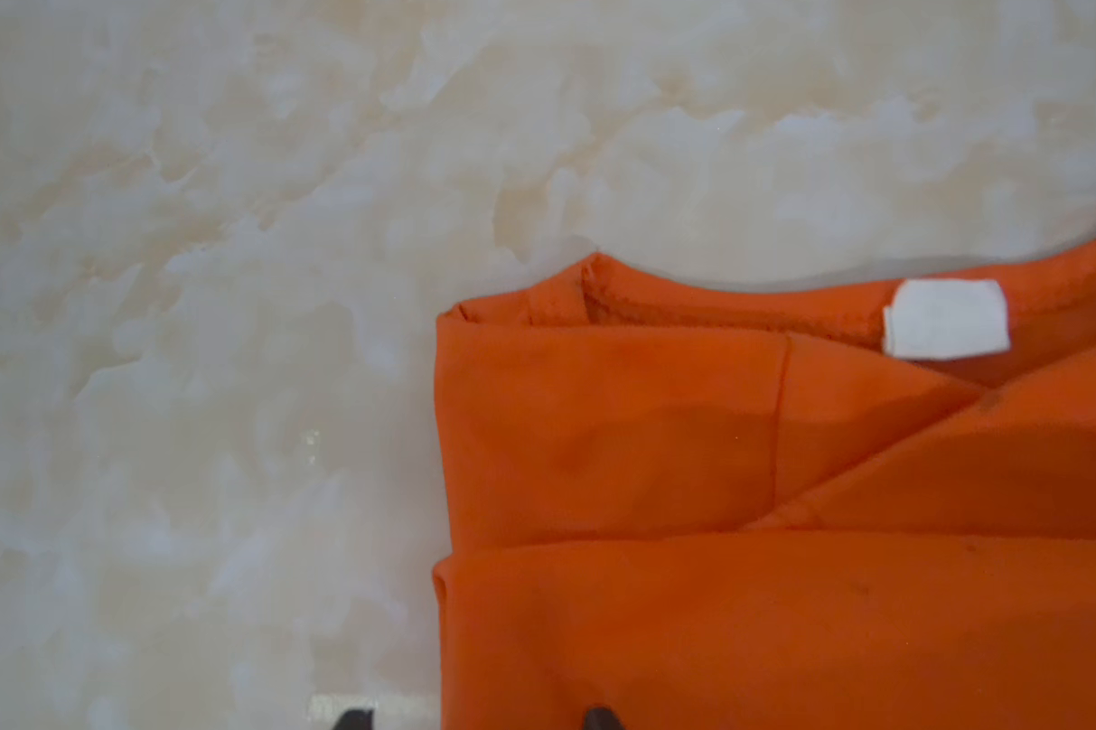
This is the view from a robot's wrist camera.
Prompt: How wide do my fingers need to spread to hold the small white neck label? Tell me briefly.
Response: Somewhere near 0.018 meters.

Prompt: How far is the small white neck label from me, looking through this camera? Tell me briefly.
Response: It's about 0.143 meters away.

